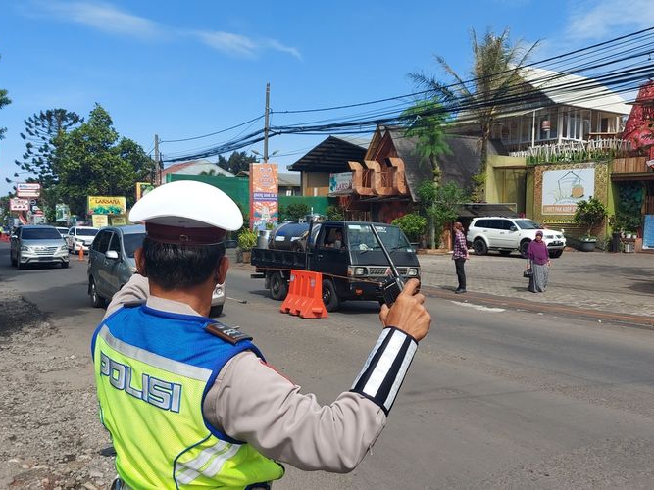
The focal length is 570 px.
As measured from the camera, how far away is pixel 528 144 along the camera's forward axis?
35.5 meters

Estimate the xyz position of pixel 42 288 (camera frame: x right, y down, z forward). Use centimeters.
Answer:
(-801, 123, 1602)

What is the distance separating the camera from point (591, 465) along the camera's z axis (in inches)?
167

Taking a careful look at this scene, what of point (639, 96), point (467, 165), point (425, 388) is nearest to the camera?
point (425, 388)

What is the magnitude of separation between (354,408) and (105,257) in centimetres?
1125

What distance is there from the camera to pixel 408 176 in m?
32.7

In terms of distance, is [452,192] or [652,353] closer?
[652,353]

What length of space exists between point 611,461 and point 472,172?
104 feet

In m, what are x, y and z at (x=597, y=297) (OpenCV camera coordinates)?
(7.03, 1.36, 14.77)

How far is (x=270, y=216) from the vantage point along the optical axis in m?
28.7

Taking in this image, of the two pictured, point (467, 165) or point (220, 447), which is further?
point (467, 165)

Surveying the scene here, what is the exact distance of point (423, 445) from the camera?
4667 mm

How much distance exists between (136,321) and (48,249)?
22818 mm

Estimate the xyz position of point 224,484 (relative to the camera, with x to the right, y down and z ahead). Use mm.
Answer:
(-276, 643, 1526)

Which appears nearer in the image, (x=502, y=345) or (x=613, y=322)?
(x=502, y=345)

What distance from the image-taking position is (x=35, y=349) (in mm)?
8371

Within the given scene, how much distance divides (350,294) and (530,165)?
76.0ft

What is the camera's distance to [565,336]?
9.52 m

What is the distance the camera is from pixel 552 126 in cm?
3452

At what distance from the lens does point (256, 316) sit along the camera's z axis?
11251 mm

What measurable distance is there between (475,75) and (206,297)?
31421mm

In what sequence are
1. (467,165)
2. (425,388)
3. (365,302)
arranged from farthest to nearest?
(467,165)
(365,302)
(425,388)

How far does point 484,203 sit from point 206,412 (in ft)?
103
